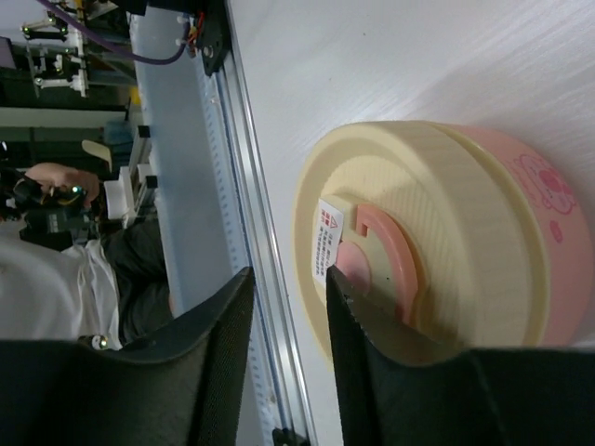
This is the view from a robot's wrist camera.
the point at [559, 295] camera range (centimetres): 11.3
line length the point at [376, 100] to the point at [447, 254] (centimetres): 13.6
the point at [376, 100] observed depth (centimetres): 21.3
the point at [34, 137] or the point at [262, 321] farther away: point at [34, 137]
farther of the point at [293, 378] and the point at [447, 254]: point at [293, 378]
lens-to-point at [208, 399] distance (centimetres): 7.4
